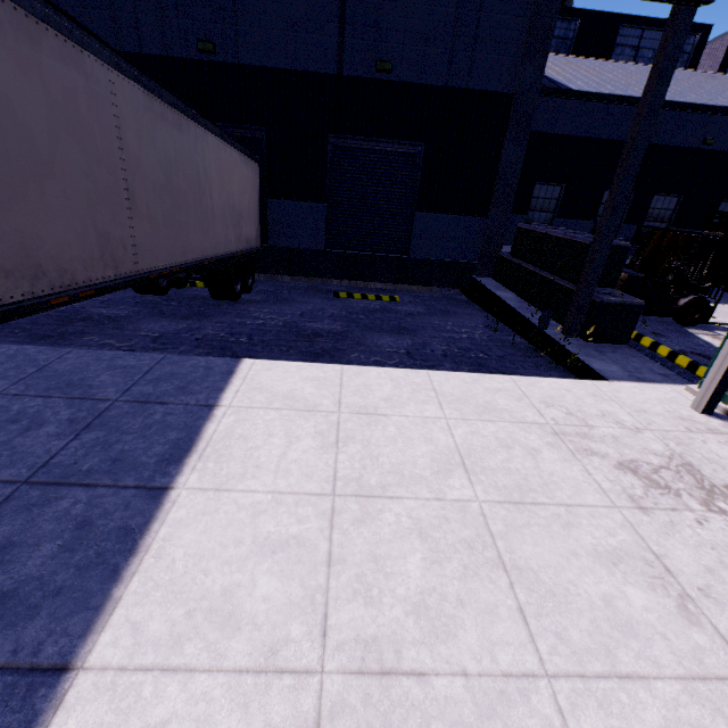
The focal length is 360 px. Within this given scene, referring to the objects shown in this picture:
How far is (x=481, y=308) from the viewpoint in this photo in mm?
12117

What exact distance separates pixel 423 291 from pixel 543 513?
11.9 meters

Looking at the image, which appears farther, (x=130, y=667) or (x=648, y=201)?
(x=648, y=201)

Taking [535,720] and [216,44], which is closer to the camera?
[535,720]

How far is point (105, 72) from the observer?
14.3ft

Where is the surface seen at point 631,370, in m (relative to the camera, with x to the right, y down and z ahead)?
(4.88, 0.11, 6.63)

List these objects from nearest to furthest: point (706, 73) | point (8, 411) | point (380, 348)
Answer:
point (8, 411) → point (380, 348) → point (706, 73)

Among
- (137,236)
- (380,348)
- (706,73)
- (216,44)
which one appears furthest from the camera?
(706,73)

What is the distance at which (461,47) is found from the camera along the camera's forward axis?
34.3ft

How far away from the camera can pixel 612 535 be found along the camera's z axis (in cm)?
295

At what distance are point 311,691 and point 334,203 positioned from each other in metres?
12.7

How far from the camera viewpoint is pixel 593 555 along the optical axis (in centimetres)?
276

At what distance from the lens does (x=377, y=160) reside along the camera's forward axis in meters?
11.8

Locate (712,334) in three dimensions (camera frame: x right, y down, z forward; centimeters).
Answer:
(837, -70, 873)

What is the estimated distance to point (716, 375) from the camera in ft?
15.4

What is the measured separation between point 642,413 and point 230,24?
44.6 feet

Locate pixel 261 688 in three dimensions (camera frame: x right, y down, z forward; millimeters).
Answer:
(-531, 1675, 1877)

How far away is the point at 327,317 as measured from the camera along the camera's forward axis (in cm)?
952

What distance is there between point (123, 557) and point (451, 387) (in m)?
3.91

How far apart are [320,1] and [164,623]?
1385 centimetres

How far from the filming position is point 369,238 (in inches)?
507

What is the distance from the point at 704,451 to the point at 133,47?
1562 cm

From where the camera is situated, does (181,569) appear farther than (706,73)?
No
